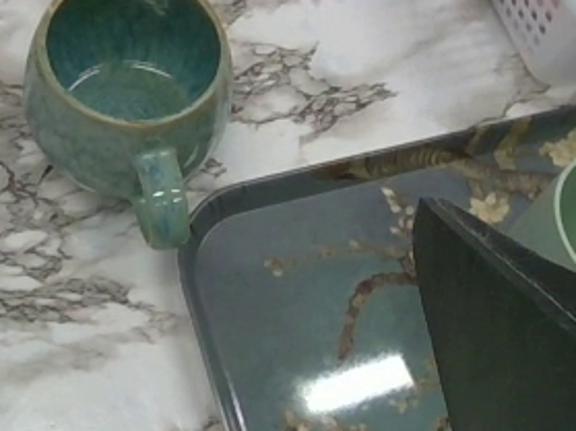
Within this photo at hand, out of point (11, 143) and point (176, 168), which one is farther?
point (11, 143)

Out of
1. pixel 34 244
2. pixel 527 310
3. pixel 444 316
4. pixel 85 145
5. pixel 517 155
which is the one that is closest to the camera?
pixel 527 310

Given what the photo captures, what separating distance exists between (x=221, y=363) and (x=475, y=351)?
294 mm

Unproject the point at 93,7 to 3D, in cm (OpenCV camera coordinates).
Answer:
(-10.0, -10.7, 40.1)

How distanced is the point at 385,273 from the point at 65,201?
0.175 metres

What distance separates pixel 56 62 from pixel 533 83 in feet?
0.998

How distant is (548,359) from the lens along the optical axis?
0.316ft

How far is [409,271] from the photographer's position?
17.61 inches

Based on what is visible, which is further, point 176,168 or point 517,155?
point 517,155

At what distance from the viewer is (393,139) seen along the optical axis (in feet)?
1.594

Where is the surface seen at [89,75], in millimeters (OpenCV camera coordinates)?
(-110, -78, 437)

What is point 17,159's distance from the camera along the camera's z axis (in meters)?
0.427

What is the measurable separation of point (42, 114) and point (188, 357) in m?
0.139

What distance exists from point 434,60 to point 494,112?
0.049 meters

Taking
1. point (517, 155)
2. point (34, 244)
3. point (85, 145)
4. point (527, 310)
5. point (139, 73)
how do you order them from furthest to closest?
point (517, 155), point (139, 73), point (34, 244), point (85, 145), point (527, 310)

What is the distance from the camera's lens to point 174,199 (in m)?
0.364

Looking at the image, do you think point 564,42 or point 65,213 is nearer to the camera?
point 65,213

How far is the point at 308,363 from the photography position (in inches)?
16.36

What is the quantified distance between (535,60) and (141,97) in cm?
24.5

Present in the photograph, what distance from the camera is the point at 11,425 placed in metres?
0.376

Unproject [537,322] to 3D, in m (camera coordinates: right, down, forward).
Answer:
(0.029, 0.012, 0.099)

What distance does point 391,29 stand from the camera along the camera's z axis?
51.9 cm

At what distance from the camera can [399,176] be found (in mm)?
471
